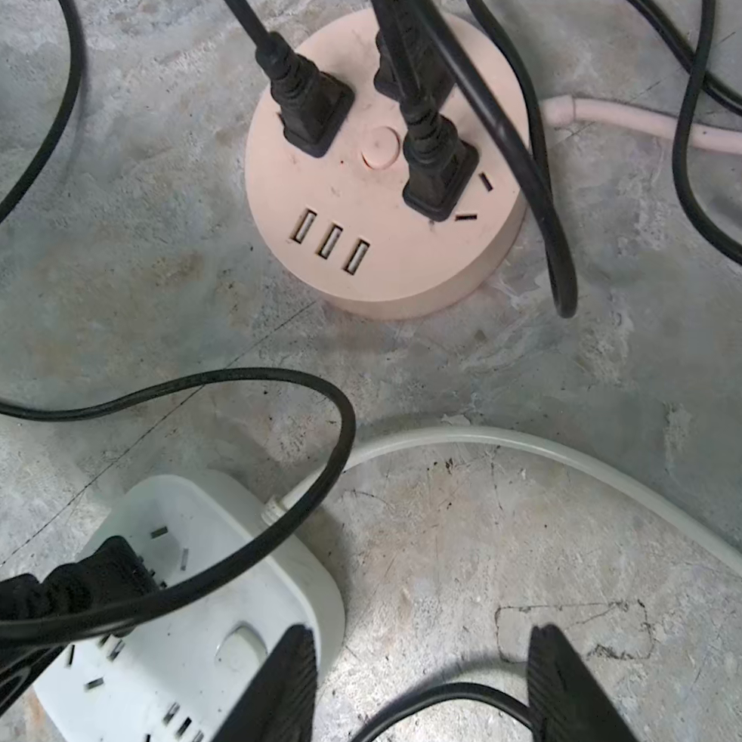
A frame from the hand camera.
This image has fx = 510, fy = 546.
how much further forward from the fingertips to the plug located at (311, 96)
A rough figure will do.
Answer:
13 cm
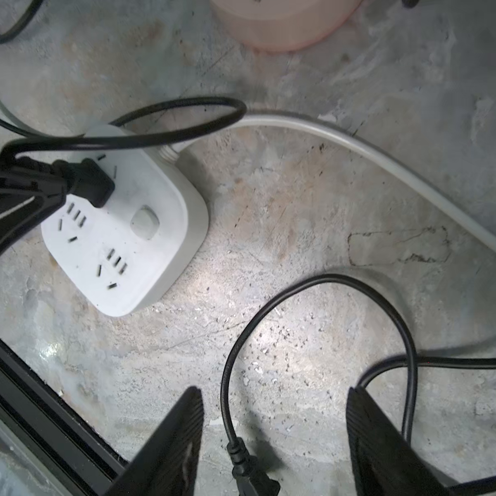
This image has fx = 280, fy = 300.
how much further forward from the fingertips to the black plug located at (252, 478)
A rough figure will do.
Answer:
3 cm
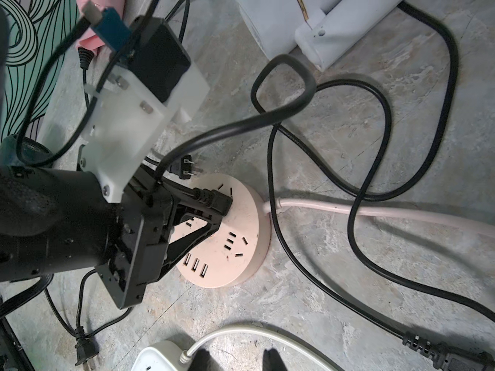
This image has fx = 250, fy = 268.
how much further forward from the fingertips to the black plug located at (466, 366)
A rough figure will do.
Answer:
4 cm
